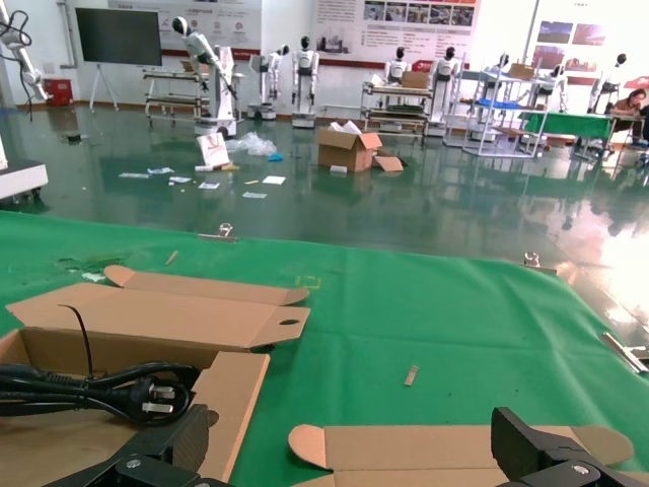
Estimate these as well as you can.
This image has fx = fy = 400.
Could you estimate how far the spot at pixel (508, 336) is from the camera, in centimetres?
52.7 centimetres.
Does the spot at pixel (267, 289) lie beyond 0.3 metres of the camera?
Yes.
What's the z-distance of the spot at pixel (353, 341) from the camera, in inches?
19.6 inches.
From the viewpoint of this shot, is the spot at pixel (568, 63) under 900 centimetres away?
Yes.
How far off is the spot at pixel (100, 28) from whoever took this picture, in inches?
222.3 inches.
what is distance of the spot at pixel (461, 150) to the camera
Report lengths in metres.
5.221 metres.
